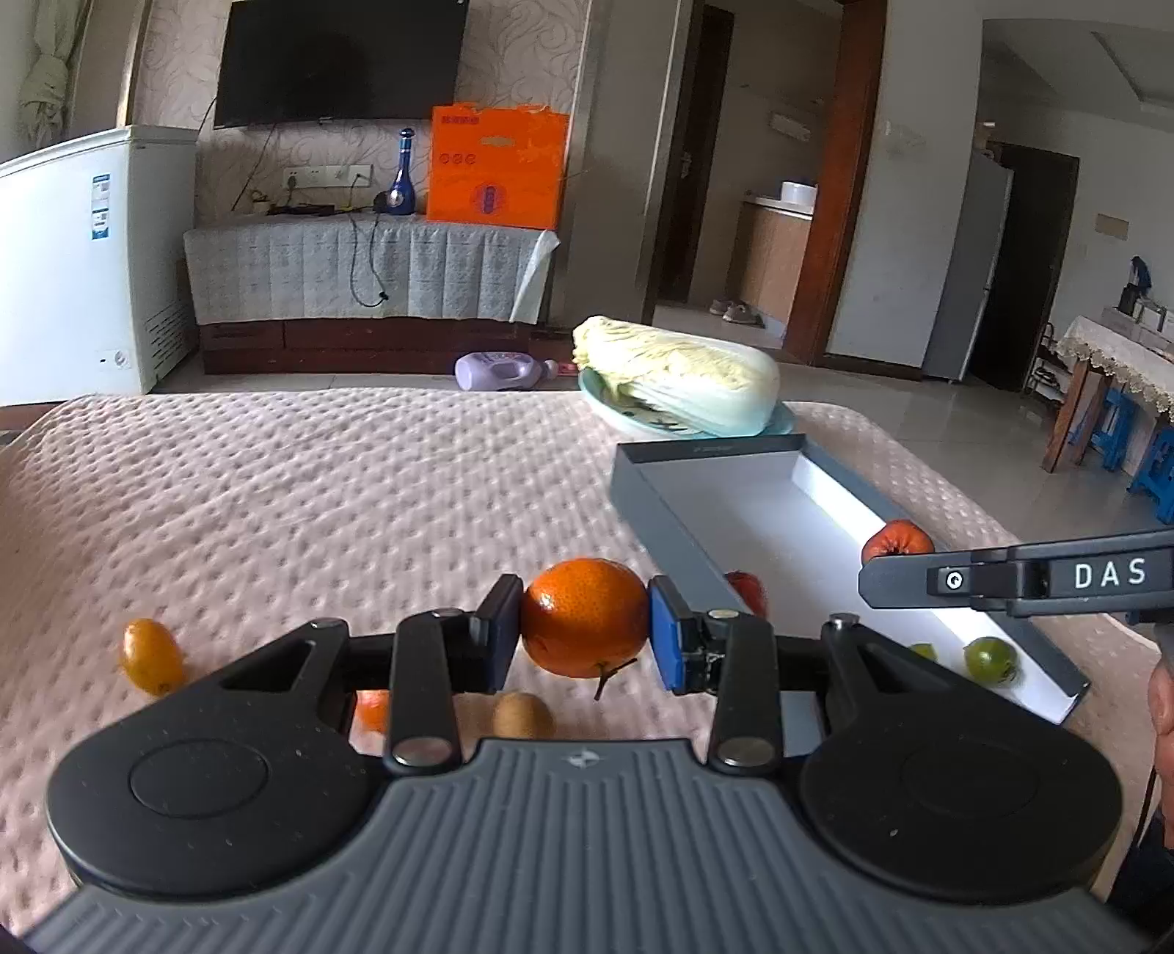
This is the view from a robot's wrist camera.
**how long the cabbage in real life
A: 0.20m B: 0.13m**
A: 0.20m

**Ignore everything else; how wide is the cabbage?
A: 0.07m B: 0.02m C: 0.04m**
A: 0.07m

**Let me know the depth of the cabbage.
A: 0.94m B: 0.45m C: 0.22m**
B: 0.45m

**How far from the camera would you say the orange box is?
A: 0.74m B: 1.47m C: 2.07m D: 1.04m**
B: 1.47m

